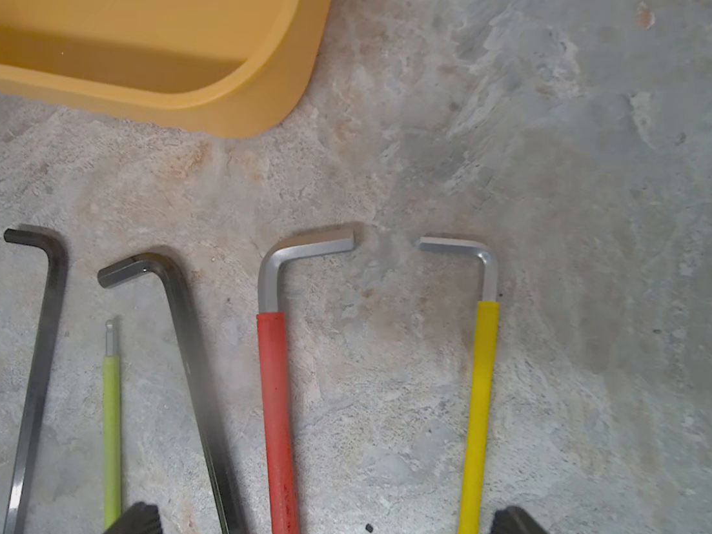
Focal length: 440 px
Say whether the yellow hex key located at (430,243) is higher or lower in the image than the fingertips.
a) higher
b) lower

a)

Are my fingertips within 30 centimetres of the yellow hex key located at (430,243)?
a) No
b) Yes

b)

